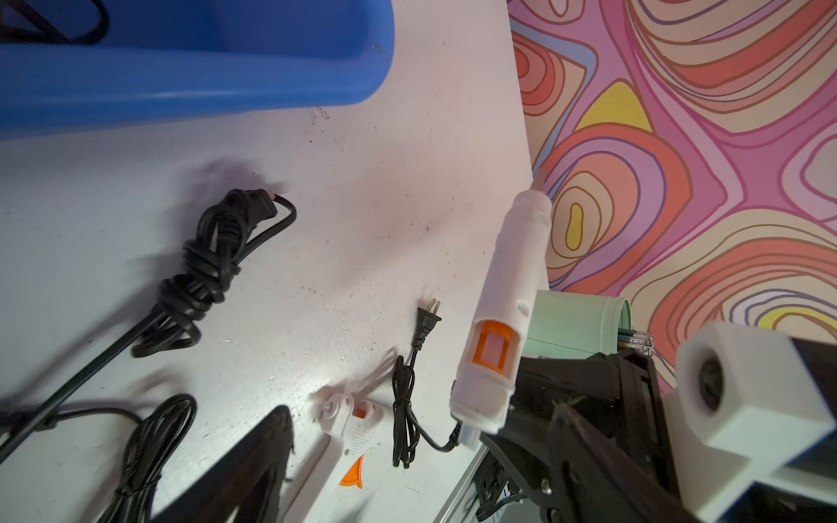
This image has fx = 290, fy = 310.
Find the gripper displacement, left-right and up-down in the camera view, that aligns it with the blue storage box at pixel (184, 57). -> Left 0.08 metres, up 0.10 metres
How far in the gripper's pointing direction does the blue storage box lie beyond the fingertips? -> Around 0.05 metres
